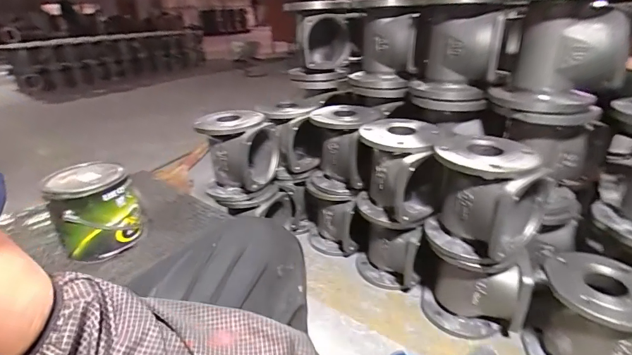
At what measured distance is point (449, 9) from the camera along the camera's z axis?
28.91 inches

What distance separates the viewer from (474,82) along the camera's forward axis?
2.574 ft

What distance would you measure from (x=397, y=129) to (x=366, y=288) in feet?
1.336

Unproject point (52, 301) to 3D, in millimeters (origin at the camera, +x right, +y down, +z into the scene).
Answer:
(-170, 80, 231)

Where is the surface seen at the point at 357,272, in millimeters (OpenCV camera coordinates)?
(111, 254, 955)

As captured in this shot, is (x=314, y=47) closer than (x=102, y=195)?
No

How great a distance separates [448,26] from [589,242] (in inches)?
24.96

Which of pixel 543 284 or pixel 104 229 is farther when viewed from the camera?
pixel 543 284

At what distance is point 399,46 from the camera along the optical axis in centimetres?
89.7

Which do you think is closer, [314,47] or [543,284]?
[543,284]

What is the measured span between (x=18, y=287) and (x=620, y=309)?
2.529ft

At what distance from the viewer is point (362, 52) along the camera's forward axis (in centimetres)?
106.7

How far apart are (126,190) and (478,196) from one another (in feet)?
2.246

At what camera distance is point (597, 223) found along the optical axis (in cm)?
70.8

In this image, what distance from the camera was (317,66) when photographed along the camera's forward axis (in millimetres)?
1119

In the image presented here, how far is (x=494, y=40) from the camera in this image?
0.761m

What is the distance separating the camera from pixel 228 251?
1.133 feet

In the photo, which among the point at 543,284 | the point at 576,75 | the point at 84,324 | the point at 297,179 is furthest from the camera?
the point at 297,179

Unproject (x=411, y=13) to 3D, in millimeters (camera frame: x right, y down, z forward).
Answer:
(222, -383, 835)

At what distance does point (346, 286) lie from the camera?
35.85 inches

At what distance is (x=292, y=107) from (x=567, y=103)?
624mm

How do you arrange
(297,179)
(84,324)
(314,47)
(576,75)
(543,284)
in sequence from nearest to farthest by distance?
(84,324) < (576,75) < (543,284) < (297,179) < (314,47)

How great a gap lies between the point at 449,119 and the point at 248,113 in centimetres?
50.5
